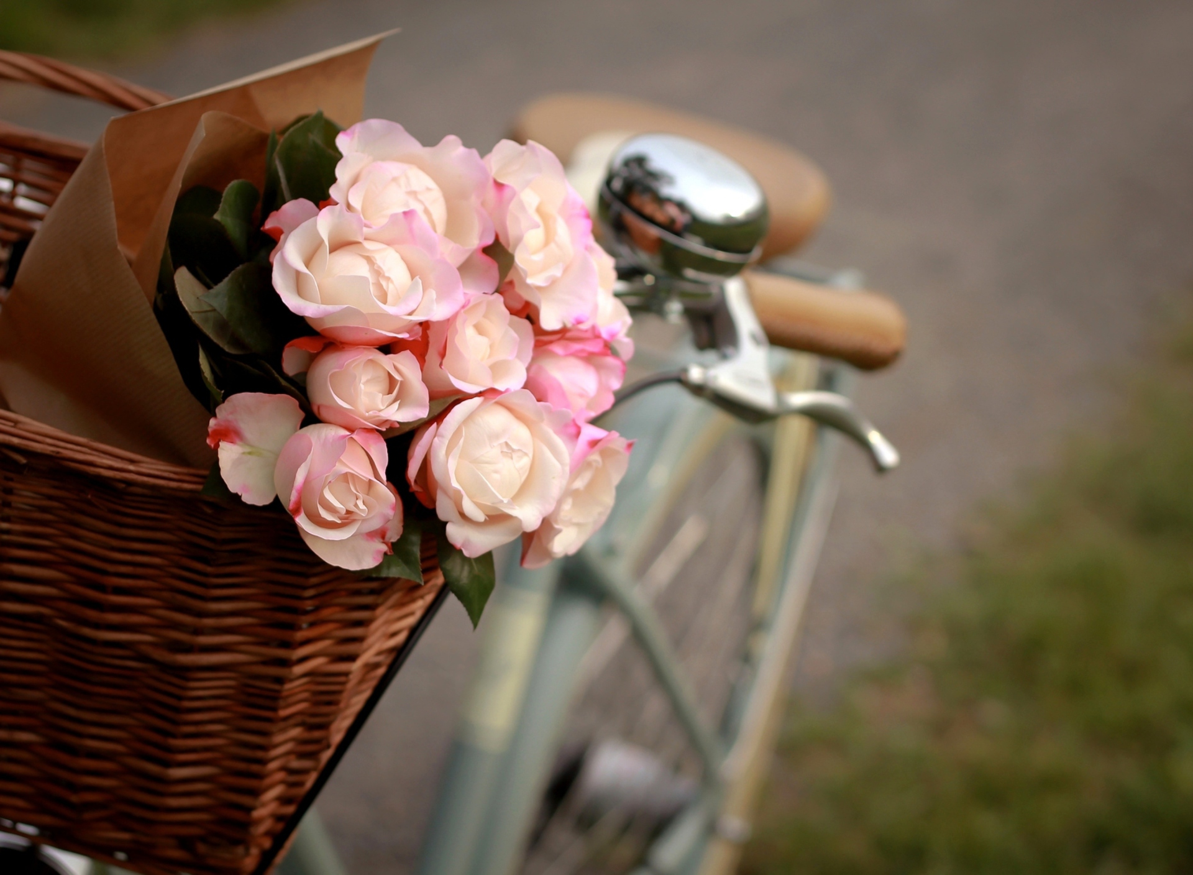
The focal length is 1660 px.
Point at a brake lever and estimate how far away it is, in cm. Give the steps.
Location: (757, 382)
Opposite edges: (701, 316), (897, 456)
Apparent size = √((897 − 701)² + (456 − 316)²) = 241 px
Real size ≈ 11.8 cm
Depth = focal length × real size ÷ apparent size = 1660 × 11.8 ÷ 241 = 81.3 cm
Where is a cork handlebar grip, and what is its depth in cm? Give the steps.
Location: (828, 320)
Opposite edges: (749, 295), (903, 343)
Apparent size = √((903 − 749)² + (343 − 295)²) = 161 px
Real size ≈ 8.4 cm
Depth = focal length × real size ÷ apparent size = 1660 × 8.4 ÷ 161 = 86.6 cm
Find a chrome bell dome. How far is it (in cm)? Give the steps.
Location: (681, 209)
Opposite edges: (605, 179), (762, 239)
Apparent size = √((762 − 605)² + (239 − 179)²) = 168 px
Real size ≈ 7.7 cm
Depth = focal length × real size ÷ apparent size = 1660 × 7.7 ÷ 168 = 76.1 cm
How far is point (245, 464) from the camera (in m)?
0.596
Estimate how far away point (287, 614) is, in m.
0.639
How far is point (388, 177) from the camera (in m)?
0.618
